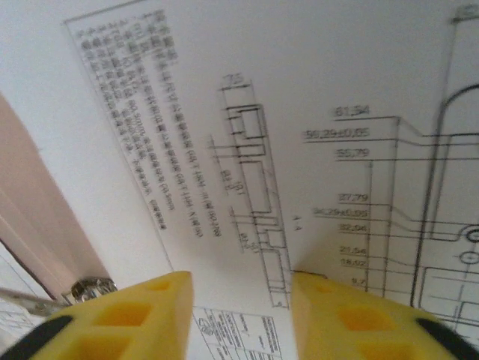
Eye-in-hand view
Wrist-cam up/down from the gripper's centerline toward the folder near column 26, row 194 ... Up.
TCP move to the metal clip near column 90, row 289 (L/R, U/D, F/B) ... Left 0.073 meters / down 0.039 meters / forward 0.034 meters.
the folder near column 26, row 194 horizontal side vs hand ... Left.
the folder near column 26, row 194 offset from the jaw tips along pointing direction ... 0.032 meters.
